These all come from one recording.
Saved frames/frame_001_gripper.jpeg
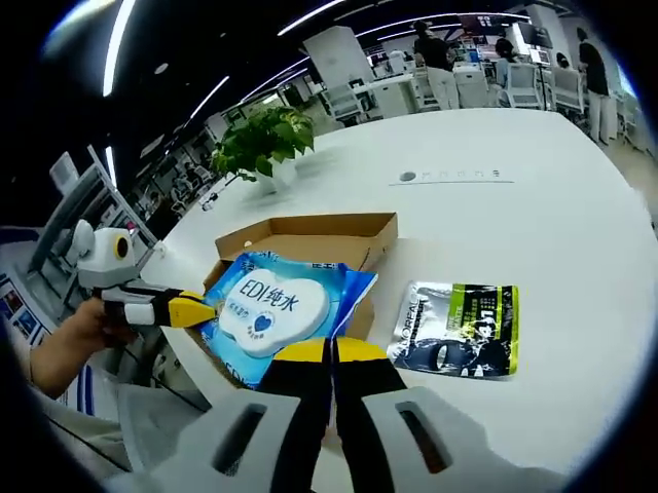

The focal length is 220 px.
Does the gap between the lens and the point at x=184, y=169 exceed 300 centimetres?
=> yes
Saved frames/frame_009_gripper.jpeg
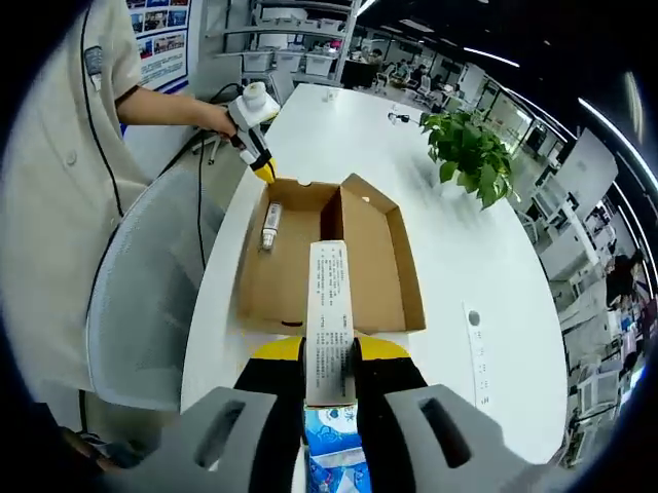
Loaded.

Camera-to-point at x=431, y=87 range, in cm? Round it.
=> 421 centimetres
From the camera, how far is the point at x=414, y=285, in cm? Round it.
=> 38 centimetres
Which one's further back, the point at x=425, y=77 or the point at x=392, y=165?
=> the point at x=425, y=77
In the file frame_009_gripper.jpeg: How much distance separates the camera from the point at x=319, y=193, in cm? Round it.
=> 46 centimetres
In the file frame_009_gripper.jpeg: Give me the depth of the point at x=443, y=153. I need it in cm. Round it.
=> 55 centimetres
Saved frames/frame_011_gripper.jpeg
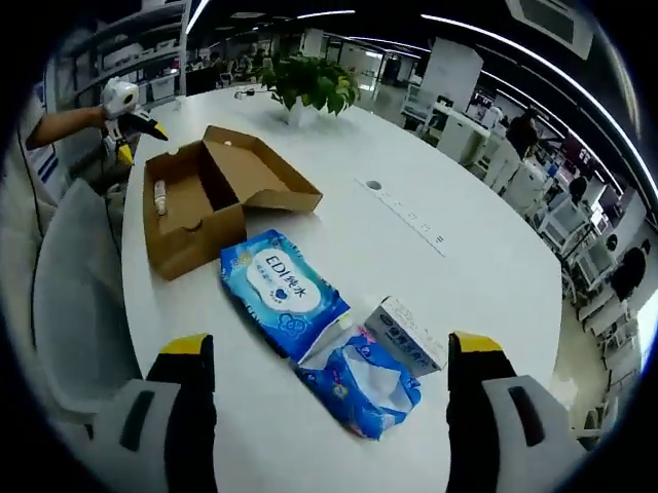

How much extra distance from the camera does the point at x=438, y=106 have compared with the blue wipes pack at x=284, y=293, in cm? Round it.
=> 223 centimetres
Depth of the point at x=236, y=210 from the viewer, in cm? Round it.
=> 28 centimetres
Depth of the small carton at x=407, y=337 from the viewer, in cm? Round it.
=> 23 centimetres
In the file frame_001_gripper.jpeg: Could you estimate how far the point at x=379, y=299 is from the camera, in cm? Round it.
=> 29 centimetres
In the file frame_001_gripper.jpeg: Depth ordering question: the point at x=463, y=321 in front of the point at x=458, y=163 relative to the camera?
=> yes
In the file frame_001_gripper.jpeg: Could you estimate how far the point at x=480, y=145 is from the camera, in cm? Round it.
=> 44 centimetres
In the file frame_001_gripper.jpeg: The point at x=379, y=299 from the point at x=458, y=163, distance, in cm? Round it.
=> 38 centimetres
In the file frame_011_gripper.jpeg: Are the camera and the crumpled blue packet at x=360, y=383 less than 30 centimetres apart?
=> yes
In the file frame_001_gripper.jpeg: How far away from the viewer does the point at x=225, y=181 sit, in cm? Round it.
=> 143 centimetres
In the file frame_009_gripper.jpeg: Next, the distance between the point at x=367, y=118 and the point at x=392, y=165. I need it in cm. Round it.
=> 45 centimetres
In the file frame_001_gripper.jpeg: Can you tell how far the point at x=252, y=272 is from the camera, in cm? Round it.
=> 20 centimetres
